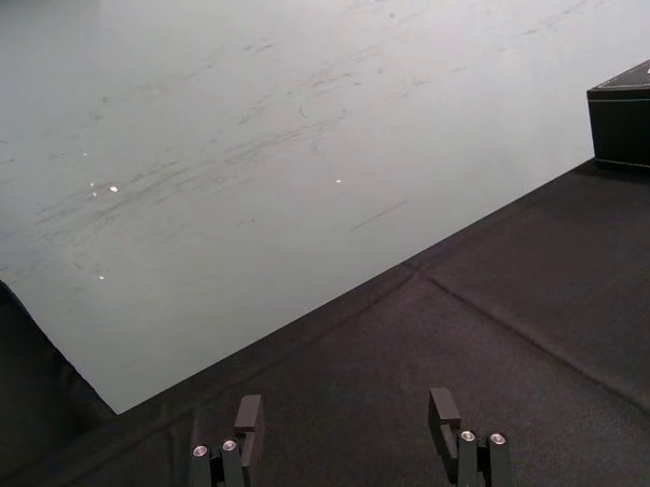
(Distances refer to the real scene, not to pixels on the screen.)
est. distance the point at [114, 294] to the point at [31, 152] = 9 inches.
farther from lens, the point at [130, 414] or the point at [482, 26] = The point at [482, 26].
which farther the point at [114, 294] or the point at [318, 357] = The point at [114, 294].
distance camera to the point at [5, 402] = 23 inches.
